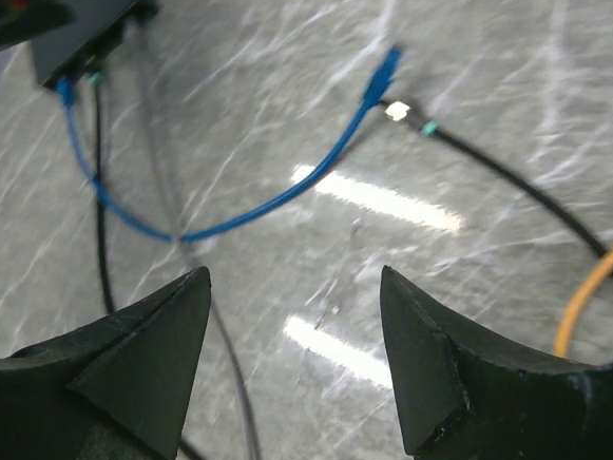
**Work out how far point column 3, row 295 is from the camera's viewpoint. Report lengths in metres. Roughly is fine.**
roughly 0.46 m

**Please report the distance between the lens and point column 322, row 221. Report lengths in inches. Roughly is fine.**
roughly 12 in

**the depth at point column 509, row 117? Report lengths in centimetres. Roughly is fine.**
roughly 25 cm

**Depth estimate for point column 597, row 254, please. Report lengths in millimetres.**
roughly 224 mm

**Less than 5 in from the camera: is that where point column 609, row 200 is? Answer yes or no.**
no

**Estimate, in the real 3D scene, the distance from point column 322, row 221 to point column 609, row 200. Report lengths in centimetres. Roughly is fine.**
roughly 17 cm

